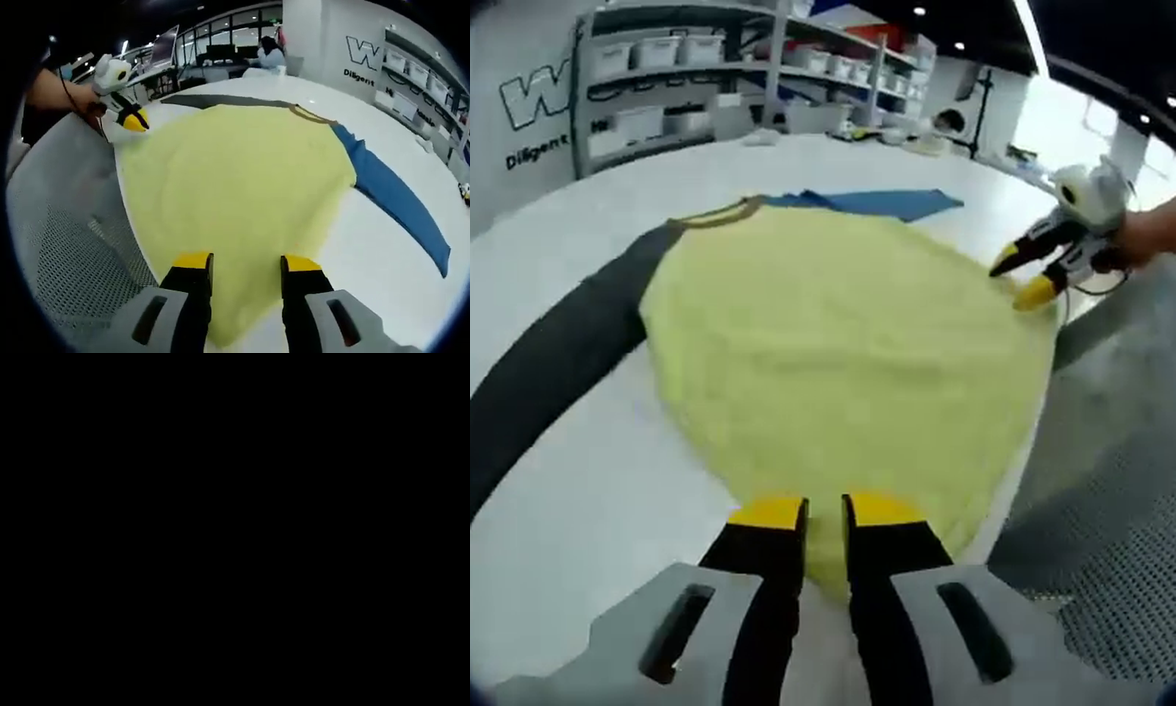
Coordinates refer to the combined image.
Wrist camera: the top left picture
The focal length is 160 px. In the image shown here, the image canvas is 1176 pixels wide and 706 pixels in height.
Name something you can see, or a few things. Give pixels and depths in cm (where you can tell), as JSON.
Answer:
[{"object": "blue sleeve", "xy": [400, 206]}, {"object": "desk", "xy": [294, 90], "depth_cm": 55.8}]

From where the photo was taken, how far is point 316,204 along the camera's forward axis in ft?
0.530

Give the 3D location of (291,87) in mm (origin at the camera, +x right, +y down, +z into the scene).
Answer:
(222, -452, 601)

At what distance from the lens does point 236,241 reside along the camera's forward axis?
0.135 meters

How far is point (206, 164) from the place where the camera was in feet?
0.684

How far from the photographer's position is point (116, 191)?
0.575 feet

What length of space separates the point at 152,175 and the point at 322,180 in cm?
23.3

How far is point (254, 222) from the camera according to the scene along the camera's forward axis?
148 millimetres

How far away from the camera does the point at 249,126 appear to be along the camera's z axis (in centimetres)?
28.3

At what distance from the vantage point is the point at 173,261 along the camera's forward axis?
11.9cm

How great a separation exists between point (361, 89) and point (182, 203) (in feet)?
9.029

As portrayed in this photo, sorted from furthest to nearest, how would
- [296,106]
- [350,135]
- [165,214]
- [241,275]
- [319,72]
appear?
[319,72] → [296,106] → [350,135] → [165,214] → [241,275]

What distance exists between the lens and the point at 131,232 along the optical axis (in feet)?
0.445

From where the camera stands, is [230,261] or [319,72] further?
[319,72]

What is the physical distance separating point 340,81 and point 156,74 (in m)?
2.553

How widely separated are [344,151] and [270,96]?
33.6 centimetres

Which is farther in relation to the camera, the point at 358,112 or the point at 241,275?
the point at 358,112

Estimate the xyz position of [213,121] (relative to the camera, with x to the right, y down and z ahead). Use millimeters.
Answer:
(-63, -132, 305)
